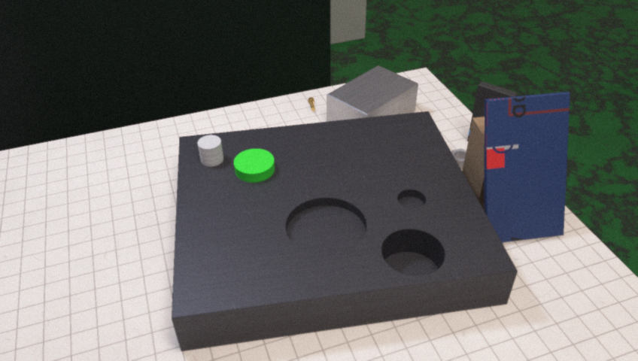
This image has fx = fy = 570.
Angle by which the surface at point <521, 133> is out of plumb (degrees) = 25 deg
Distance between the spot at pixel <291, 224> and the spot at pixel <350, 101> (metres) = 0.15 m
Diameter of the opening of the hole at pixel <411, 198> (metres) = 0.02 m
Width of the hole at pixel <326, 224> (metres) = 0.05 m
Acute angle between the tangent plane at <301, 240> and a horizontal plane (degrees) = 0 deg
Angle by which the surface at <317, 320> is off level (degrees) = 90 deg
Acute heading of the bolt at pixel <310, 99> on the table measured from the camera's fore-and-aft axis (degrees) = 7 deg
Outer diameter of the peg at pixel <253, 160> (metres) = 0.03 m
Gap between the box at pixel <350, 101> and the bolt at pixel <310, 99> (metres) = 0.02 m
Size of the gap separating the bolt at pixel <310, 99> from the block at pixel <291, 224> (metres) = 0.06 m
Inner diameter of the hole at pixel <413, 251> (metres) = 0.04 m
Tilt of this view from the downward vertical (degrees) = 50 deg
